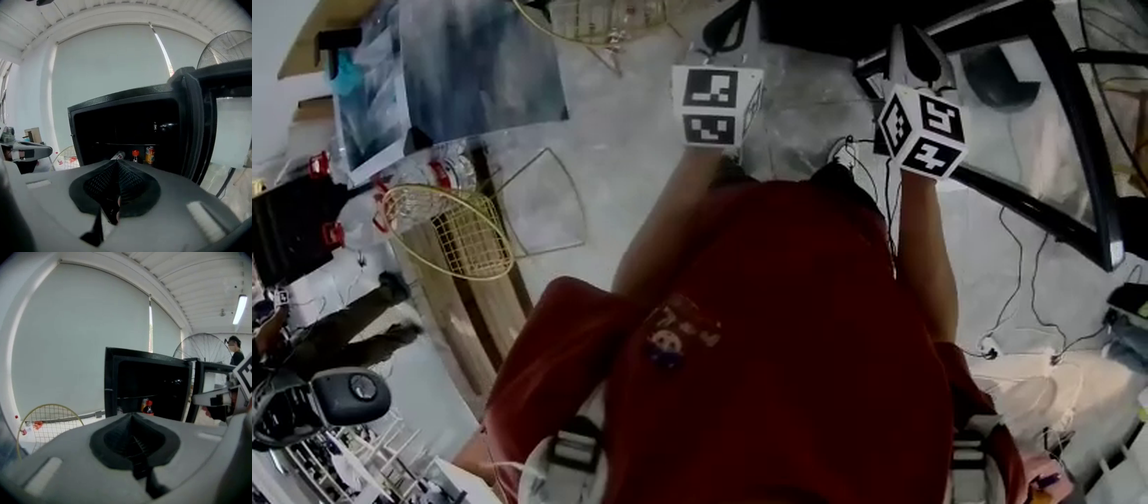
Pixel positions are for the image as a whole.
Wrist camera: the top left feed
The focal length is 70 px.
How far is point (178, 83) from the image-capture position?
0.437 ft

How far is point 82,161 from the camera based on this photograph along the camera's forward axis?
267 millimetres

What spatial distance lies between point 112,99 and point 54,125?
4.022 feet

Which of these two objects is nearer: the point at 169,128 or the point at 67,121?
the point at 169,128

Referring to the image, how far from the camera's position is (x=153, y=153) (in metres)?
0.441

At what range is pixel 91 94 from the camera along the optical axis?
75.2cm

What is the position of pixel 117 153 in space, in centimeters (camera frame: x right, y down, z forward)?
(-5.6, 20.0, 51.4)

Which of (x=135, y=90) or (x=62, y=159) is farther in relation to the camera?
(x=62, y=159)

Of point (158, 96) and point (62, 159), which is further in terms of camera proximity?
point (62, 159)

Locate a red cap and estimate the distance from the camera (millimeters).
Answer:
[135, 153], 321 millimeters

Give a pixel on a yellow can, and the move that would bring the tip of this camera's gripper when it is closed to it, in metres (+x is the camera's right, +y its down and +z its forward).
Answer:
(150, 154), offset (0.171, 0.130, 0.338)

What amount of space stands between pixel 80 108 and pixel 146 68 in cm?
84.7

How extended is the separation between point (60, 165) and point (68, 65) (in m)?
1.488

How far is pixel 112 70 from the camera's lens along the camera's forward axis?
0.703 metres

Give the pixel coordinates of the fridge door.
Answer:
(198, 123)

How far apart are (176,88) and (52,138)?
1373 millimetres

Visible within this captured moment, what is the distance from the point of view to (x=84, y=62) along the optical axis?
68.3 cm

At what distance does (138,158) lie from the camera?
327 mm

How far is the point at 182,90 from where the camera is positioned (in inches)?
5.13

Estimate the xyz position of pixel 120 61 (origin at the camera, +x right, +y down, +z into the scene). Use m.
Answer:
(-0.045, -0.737, 0.685)

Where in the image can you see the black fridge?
(123, 123)
